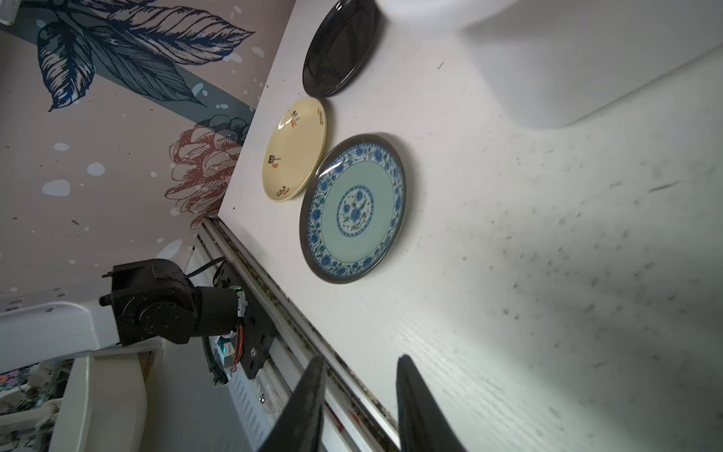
What's the range from the camera to point x=647, y=88?
(a) 10 centimeters (b) 4 centimeters (c) 15 centimeters (d) 7 centimeters
c
From where the camera is, is point x=610, y=154 the more distant one compared to point x=115, y=261?
(a) Yes (b) No
b
between point x=577, y=189 and point x=219, y=165 which is further from camera
(a) point x=577, y=189 (b) point x=219, y=165
b
